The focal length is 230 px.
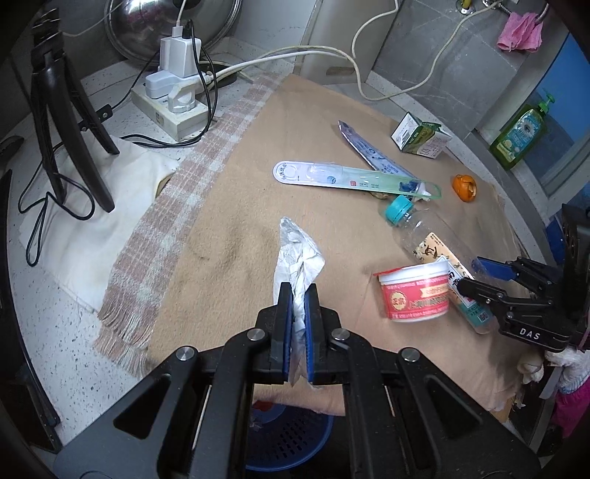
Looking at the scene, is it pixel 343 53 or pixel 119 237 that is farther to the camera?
pixel 343 53

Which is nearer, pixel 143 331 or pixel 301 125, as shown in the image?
pixel 143 331

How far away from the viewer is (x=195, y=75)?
0.735 ft

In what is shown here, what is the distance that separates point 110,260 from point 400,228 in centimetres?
29.6

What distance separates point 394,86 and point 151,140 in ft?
1.959

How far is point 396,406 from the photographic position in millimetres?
51

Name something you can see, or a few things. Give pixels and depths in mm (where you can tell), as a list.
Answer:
- blue perforated basket (291, 439)
- tan cloth (229, 240): 183 mm
- crumpled white wrapper (299, 258): 114 mm

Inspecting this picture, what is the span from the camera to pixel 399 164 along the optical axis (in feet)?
1.058

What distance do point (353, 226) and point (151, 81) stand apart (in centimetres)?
31.5

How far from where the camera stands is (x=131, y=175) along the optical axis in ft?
0.627

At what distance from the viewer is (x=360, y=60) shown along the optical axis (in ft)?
1.393

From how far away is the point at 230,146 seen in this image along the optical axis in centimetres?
24.0

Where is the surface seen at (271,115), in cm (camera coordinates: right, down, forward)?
(-3.4, -16.8, 28.8)

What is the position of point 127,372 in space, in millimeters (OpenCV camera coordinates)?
(-128, 105, 112)

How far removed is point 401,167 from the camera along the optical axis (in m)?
0.300

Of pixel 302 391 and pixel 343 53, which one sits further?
pixel 343 53

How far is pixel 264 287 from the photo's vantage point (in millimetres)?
171

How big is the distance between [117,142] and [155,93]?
82 mm
